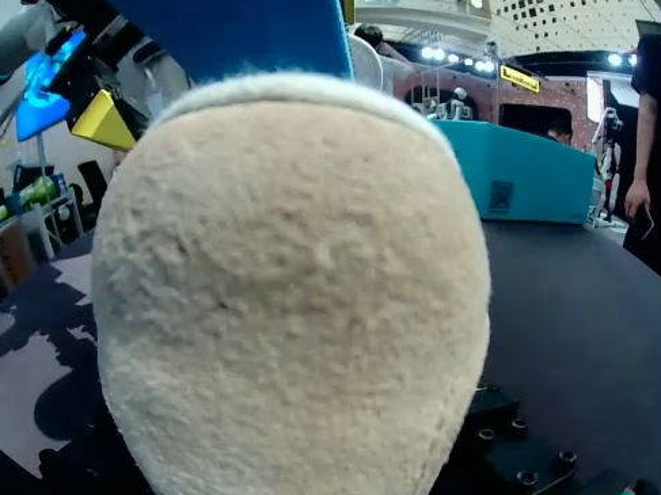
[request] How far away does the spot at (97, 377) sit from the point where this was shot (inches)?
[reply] It's 4.6 in away.
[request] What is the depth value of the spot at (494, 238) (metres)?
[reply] Roughly 0.319 m.
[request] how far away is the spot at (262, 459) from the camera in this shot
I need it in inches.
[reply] The spot at (262, 459) sits about 1.4 in away.
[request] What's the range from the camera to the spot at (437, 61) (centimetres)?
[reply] The camera is 516.9 cm from the spot at (437, 61).
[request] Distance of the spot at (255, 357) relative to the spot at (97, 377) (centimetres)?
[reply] Somewhere around 16.4 cm.
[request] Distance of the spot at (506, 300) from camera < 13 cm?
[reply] no
